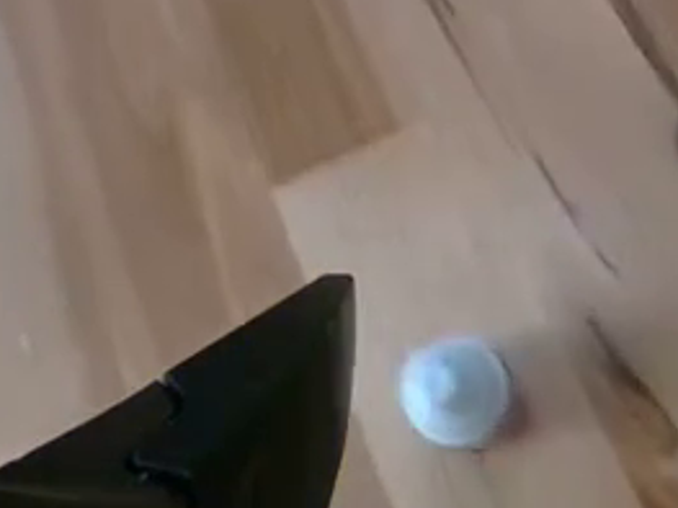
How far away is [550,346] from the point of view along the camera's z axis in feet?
0.545

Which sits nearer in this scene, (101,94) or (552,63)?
(552,63)

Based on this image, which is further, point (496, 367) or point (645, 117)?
point (645, 117)

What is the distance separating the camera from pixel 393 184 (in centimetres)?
18.4

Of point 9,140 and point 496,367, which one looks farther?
point 9,140

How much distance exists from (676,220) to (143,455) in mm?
130

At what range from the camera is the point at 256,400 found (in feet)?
0.243

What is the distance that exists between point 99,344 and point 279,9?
0.087m

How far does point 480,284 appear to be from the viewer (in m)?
0.173

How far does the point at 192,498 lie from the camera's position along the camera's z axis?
6.1 cm

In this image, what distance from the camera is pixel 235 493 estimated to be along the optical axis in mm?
69

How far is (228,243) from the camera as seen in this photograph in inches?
7.56

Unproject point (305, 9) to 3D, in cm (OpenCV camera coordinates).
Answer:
(-0.8, -5.9, 20.0)

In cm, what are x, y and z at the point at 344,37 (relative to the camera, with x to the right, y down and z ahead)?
(0.1, -5.1, 19.6)

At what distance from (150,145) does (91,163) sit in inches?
0.59

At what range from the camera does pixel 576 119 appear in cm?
17.5

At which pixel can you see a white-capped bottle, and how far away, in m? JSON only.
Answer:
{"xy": [457, 390], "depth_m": 0.128}

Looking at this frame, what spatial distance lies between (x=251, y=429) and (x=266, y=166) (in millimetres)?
127
